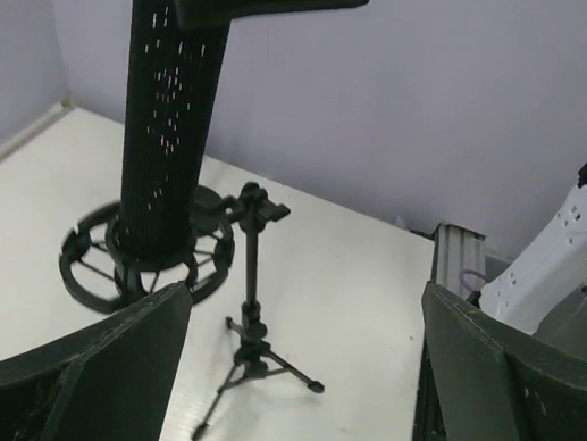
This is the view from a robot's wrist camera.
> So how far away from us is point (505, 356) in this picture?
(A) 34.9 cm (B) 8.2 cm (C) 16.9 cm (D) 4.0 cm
B
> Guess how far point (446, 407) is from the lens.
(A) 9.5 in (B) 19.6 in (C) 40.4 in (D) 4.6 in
D
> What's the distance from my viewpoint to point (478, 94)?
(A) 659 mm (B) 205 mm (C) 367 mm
A
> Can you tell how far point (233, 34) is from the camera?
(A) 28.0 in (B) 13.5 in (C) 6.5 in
A
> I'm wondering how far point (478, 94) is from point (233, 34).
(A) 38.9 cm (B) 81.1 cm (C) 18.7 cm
A
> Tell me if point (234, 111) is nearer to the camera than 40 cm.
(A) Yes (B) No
B
